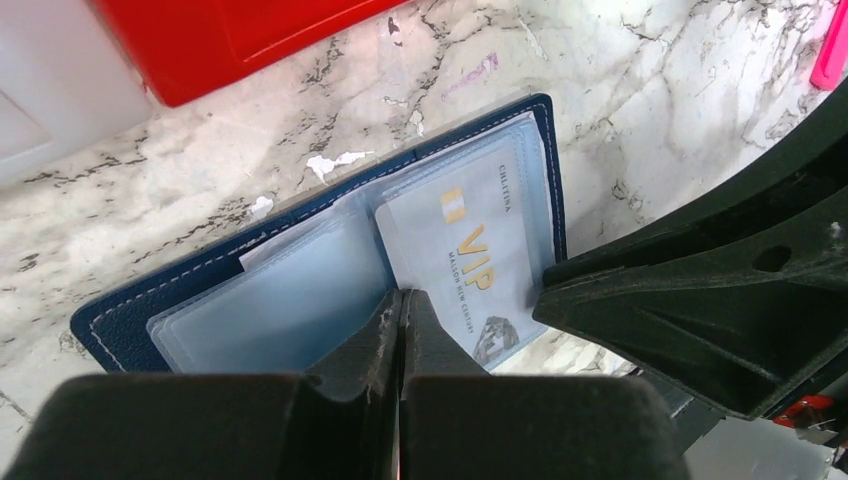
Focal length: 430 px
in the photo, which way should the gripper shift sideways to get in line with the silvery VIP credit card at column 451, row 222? right
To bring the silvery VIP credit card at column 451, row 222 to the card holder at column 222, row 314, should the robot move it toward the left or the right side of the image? left
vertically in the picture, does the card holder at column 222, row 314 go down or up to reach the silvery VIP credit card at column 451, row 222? up
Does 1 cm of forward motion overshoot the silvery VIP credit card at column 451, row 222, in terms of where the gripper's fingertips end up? nope
